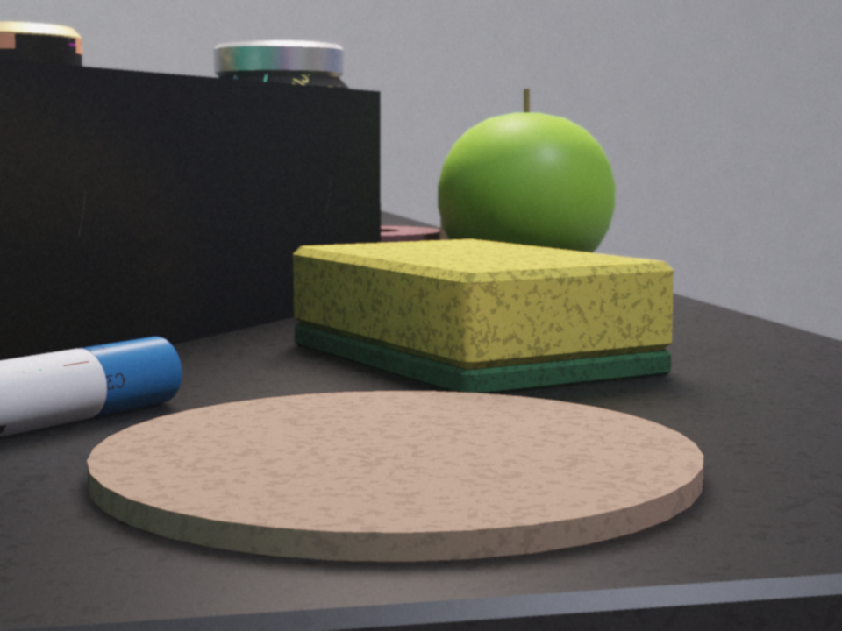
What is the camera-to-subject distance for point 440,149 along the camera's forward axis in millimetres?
3405

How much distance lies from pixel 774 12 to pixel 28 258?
393.9cm

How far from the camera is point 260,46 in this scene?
60.6 cm

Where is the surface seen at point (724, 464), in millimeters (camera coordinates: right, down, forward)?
(53, 26, 232)

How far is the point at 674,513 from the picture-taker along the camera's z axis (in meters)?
0.200

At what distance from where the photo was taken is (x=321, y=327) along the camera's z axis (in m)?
0.357

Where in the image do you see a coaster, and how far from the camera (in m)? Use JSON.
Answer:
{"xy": [395, 475], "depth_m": 0.208}

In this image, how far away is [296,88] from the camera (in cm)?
42.6

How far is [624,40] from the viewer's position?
12.090ft

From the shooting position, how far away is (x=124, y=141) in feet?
1.140

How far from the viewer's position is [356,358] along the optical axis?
33.8 centimetres

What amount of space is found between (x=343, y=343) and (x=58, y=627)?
19.3cm

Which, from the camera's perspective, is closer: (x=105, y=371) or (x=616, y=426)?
(x=616, y=426)

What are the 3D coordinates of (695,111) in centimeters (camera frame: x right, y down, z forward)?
(79.6, -59.1, 385.2)

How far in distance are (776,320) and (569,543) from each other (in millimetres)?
4083

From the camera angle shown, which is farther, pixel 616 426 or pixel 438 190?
pixel 438 190

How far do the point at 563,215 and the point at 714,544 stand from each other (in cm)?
34.8

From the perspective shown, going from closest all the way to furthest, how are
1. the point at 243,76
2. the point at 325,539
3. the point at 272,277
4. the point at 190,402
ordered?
the point at 325,539 < the point at 190,402 < the point at 272,277 < the point at 243,76
